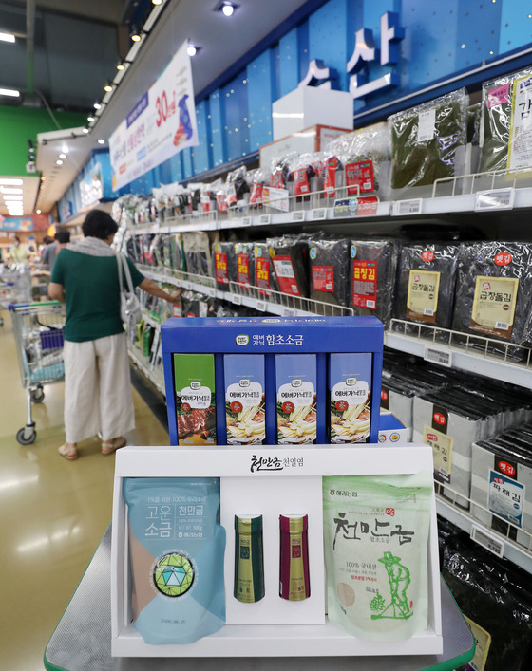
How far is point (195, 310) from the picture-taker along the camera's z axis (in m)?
3.37

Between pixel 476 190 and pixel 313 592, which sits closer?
pixel 313 592

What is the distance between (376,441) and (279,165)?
5.51ft

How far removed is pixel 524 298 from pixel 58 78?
12.1 m

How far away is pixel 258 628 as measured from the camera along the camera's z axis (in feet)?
2.50

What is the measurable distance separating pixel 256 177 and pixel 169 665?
7.20 feet

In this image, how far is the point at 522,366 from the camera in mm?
1090

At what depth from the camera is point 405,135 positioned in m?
1.38

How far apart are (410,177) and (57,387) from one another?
4.61m

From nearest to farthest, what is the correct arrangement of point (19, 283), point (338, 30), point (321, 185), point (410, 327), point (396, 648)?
1. point (396, 648)
2. point (410, 327)
3. point (321, 185)
4. point (338, 30)
5. point (19, 283)

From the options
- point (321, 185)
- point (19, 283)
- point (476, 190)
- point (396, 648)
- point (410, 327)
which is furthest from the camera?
point (19, 283)

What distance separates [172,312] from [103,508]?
185 centimetres

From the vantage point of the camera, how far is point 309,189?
1.89 m

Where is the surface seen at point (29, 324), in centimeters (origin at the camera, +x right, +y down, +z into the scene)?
(-187, -9, 335)

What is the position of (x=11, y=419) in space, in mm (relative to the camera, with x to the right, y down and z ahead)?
(-2403, 800, 4012)

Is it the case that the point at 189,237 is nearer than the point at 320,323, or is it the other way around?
the point at 320,323

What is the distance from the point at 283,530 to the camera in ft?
2.47

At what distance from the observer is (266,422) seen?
840 millimetres

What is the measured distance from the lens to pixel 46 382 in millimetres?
3414

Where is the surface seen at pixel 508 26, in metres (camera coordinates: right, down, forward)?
(1.06, -1.35, 1.85)

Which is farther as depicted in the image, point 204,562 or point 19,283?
point 19,283

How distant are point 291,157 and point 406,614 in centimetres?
194

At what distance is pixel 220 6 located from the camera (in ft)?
10.5
